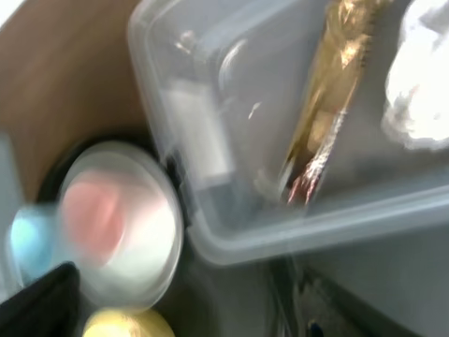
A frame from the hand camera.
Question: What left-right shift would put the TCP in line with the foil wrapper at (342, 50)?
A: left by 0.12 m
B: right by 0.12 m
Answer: B: right by 0.12 m

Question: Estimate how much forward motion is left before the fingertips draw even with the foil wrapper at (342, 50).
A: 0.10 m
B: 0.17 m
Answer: B: 0.17 m

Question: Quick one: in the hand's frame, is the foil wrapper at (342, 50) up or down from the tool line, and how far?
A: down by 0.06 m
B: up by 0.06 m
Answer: B: up by 0.06 m

